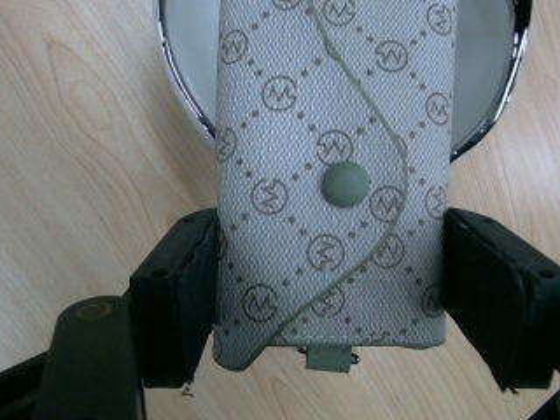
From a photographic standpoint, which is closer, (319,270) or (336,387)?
(319,270)

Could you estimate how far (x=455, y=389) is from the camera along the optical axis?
10.85 inches

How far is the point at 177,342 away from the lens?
69 millimetres

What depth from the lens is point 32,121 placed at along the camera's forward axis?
0.599 feet

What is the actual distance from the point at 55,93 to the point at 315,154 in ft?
0.51

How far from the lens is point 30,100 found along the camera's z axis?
0.595 feet

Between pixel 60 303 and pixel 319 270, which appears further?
pixel 60 303

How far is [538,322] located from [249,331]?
0.193ft

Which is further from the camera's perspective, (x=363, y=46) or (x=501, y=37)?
(x=501, y=37)

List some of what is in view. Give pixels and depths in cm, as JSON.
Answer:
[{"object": "white bowl", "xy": [490, 79], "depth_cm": 13.1}, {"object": "small grey key pouch", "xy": [333, 165], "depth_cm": 8.6}]

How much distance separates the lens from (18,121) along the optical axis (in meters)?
0.18

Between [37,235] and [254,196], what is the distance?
15.0 cm

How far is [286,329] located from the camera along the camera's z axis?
3.50 inches

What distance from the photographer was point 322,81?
0.09 metres

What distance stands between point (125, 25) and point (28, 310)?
0.15m

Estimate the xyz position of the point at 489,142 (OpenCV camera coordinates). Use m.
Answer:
(0.147, -0.047, 0.258)

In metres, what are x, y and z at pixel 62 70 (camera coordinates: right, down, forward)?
(-0.102, -0.066, 0.184)

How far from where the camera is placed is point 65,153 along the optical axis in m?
0.19
